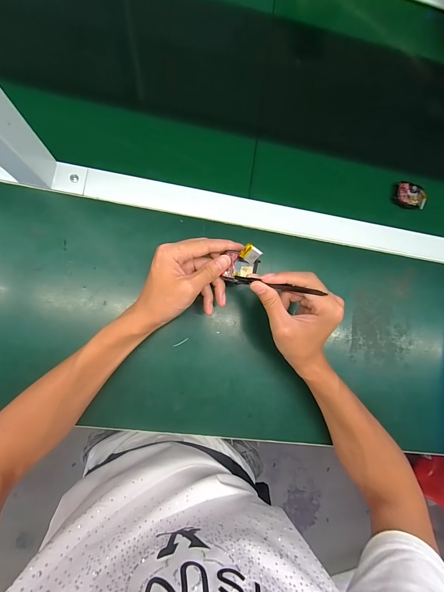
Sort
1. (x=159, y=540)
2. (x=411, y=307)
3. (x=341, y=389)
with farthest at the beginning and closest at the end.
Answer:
1. (x=411, y=307)
2. (x=341, y=389)
3. (x=159, y=540)

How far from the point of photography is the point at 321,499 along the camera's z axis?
1.101 meters

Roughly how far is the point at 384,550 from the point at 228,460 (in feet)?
0.828

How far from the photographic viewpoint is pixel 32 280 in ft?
1.162

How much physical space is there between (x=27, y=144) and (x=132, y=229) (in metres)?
0.141

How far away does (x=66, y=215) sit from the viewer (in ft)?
1.210

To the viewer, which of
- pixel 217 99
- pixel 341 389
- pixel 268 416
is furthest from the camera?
pixel 217 99

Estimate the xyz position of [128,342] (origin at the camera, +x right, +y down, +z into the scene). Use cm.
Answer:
(-10.9, 5.4, 31.9)

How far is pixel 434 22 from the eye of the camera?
0.507 meters

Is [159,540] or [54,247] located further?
[54,247]

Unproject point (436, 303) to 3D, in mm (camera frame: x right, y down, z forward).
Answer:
(344, 13, 452)

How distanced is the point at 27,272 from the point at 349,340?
1.486ft

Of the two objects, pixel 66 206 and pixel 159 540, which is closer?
pixel 159 540

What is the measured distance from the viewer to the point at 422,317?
443 millimetres

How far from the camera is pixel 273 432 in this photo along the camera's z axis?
1.277ft

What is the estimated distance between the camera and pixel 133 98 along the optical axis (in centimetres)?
76.8

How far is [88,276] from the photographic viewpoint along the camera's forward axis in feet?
1.202

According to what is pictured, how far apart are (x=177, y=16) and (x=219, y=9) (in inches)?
4.21

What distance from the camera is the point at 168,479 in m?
0.358

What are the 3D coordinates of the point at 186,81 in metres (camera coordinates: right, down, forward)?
(-0.101, -0.605, 0.801)

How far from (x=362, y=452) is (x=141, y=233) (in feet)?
1.328

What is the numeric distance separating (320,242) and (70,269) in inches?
13.89

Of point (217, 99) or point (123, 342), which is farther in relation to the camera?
point (217, 99)
